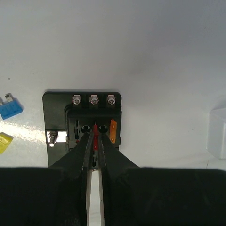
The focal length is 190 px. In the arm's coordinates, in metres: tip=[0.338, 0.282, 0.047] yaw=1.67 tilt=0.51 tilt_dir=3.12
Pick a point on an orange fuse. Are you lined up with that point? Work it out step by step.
Orange fuse: at (112, 130)
Going straight down, the gripper lands at: (91, 130)
Gap right in the picture ~ 0.018 m
Gap up in the picture ~ 0.000 m
Picture right, in the arm's axes = (cos(yaw), sin(yaw)) = (cos(1.67), sin(1.67)) = (-0.099, 0.995)
Picture up, in the arm's axes = (-sin(yaw), cos(yaw)) = (-0.995, -0.099)
Move = gap right * picture right + gap up * picture up = 0.018 * (-0.099, 0.995) + 0.000 * (-0.995, -0.099) = (-0.002, 0.018) m
Target = tip + move = (0.338, 0.282) + (-0.002, 0.018) = (0.336, 0.300) m
Distance to move = sqrt((-0.002)**2 + 0.018**2) = 0.018 m
Lined up (within 0.02 m)? 0.018 < 0.02, so yes
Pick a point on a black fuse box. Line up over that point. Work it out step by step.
Black fuse box: at (57, 113)
Going straight down, the gripper lands at: (91, 130)
Gap right in the picture ~ -0.030 m
Gap up in the picture ~ 0.011 m
Picture right, in the arm's axes = (cos(yaw), sin(yaw)) = (cos(1.67), sin(1.67)) = (-0.099, 0.995)
Picture up, in the arm's axes = (-sin(yaw), cos(yaw)) = (-0.995, -0.099)
Move = gap right * picture right + gap up * picture up = -0.030 * (-0.099, 0.995) + 0.011 * (-0.995, -0.099) = (-0.008, -0.031) m
Target = tip + move = (0.338, 0.282) + (-0.008, -0.031) = (0.330, 0.251) m
Distance to move = sqrt((-0.008)**2 + (-0.031)**2) = 0.032 m
Lined up before moving (within 0.02 m)? 0.032 >= 0.02, so no
